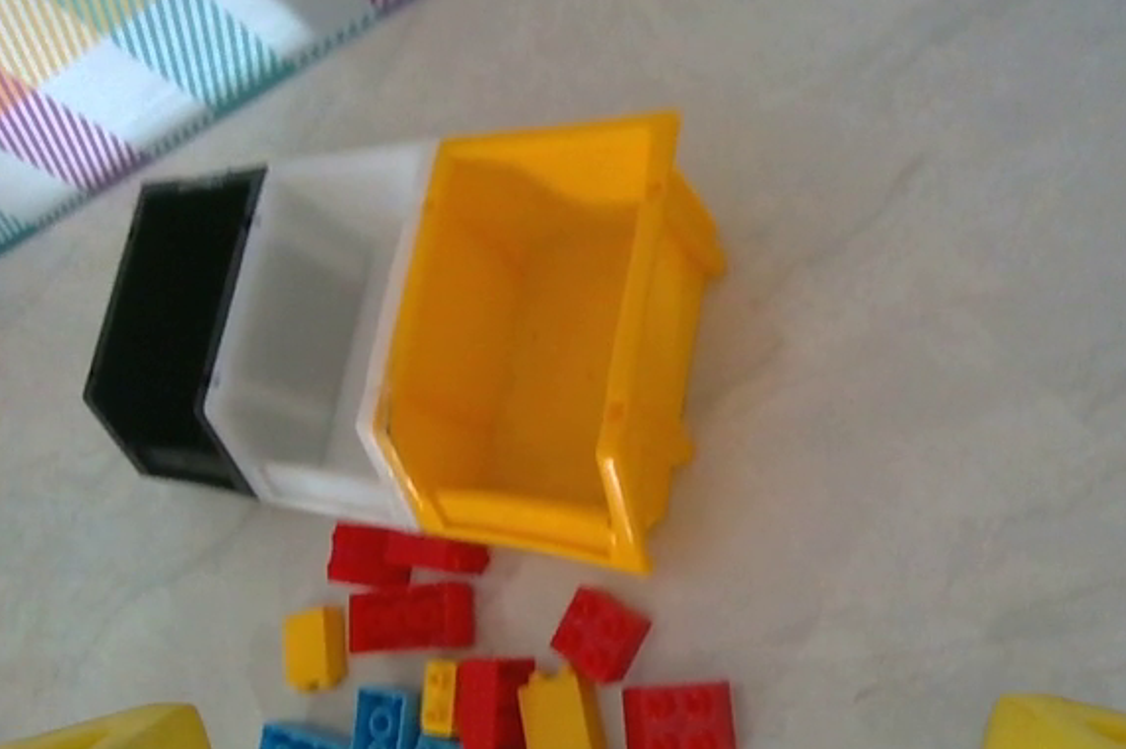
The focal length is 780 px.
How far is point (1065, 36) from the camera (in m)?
0.31
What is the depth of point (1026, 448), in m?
0.29
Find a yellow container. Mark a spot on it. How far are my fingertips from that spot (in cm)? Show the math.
Where the fingertips would meet: at (592, 740), depth ≈ 9.3 cm
Yellow container: at (531, 430), depth ≈ 39.0 cm
Forward = object depth - fingertip depth = 39.0 - 9.3 = 29.7 cm
Right of the fingertips ≈ -2.6 cm
Down from the fingertips ≈ -4.4 cm
Straight-line distance = √(forward² + right² + down²) = √(29.7² + (-2.6)² + (-4.4)²) = 30.1 cm
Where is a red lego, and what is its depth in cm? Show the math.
Pixel: (600, 633)
Edges: (563, 617), (635, 653)
Size in pixels = √((635 - 563)² + (653 - 617)²) = 80 px
Real size ≈ 3.5 cm
Depth = focal length · real size / size in pixels = 780 · 3.5 / 80 = 34.1 cm
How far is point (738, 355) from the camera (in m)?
0.35
